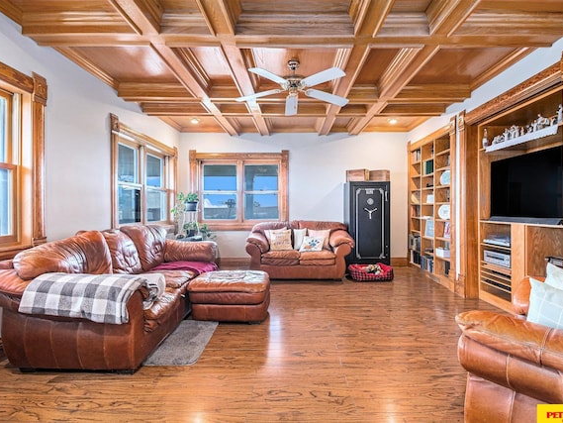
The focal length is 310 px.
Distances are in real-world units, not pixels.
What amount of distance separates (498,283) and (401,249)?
2.45 metres

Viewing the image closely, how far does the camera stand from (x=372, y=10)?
2.27 m

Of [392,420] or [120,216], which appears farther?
[120,216]

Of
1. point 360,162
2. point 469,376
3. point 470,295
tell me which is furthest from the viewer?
point 360,162

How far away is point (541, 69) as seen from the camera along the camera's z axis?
9.24ft

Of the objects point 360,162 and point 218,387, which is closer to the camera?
point 218,387

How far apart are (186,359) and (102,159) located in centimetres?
257

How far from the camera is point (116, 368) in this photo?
226cm

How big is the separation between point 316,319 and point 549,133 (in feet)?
9.60

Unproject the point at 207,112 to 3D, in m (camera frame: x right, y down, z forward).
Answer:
(-1.12, -1.50, 4.78)

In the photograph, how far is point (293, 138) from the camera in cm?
625

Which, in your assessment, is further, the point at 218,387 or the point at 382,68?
the point at 382,68

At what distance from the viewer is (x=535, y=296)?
57.0 inches

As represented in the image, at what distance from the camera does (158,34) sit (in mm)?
2579

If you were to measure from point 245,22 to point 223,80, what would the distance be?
4.62 feet

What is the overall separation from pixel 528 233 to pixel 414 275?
236 centimetres

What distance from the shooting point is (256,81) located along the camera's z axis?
3784 millimetres

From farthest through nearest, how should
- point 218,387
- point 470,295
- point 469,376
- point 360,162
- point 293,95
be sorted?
point 360,162
point 470,295
point 293,95
point 218,387
point 469,376

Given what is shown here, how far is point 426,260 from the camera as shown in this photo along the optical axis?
17.5ft

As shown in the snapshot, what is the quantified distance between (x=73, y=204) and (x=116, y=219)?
2.59ft

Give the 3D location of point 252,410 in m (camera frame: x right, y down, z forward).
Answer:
(-0.17, 1.19, 1.88)

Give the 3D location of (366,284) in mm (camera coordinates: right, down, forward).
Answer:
(1337, 1147, 4859)

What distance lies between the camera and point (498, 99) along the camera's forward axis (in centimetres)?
341
